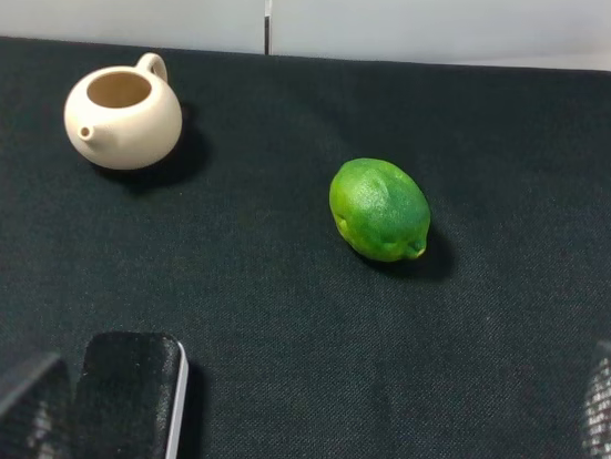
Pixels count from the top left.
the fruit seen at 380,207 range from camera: 44.7 cm
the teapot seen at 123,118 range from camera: 48.3 cm
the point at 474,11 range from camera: 63.1 cm
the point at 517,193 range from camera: 53.7 cm
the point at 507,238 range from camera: 50.5 cm
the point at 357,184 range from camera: 45.9 cm
